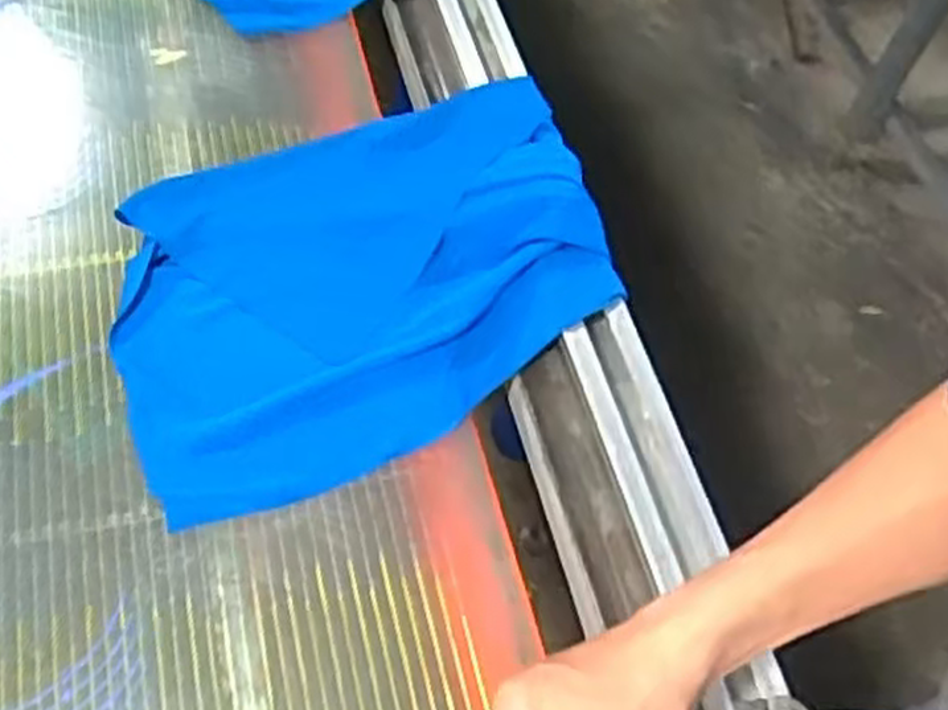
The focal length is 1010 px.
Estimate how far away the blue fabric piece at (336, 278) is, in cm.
71.4
